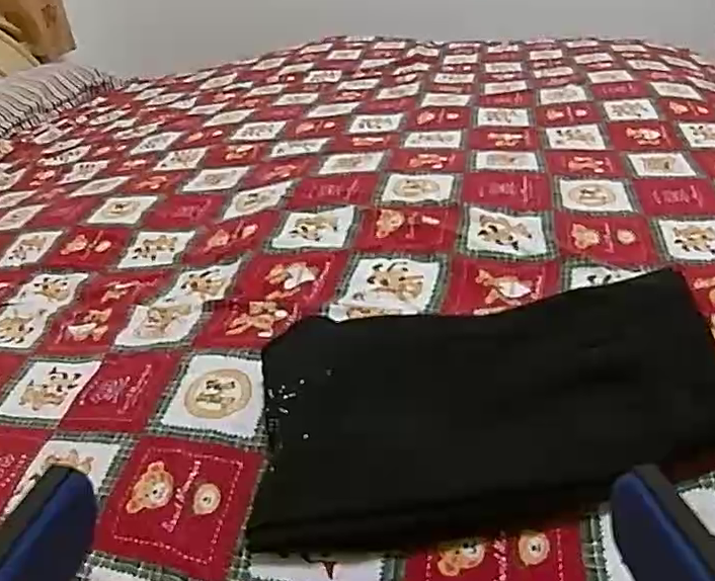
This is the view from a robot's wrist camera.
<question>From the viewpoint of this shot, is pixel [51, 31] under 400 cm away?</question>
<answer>yes</answer>
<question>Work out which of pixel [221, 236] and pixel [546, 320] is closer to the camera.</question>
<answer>pixel [546, 320]</answer>
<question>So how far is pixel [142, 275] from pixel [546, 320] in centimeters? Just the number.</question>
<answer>42.4</answer>
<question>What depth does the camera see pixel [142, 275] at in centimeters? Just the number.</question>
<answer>62.7</answer>
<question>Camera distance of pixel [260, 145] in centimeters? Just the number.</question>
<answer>90.5</answer>
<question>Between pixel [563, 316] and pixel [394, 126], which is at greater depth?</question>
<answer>pixel [394, 126]</answer>
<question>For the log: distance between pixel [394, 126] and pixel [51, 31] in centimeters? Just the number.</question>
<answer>159.6</answer>
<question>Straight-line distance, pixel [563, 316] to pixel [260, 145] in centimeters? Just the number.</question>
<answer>63.4</answer>
